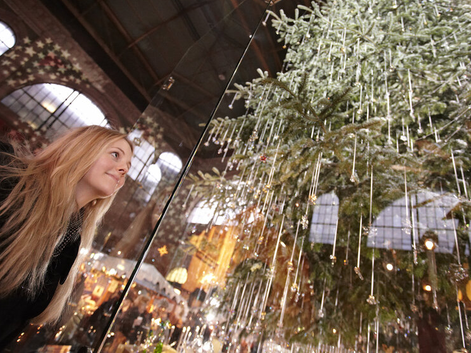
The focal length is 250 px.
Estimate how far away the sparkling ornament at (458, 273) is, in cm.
194.6
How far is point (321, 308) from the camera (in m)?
2.324
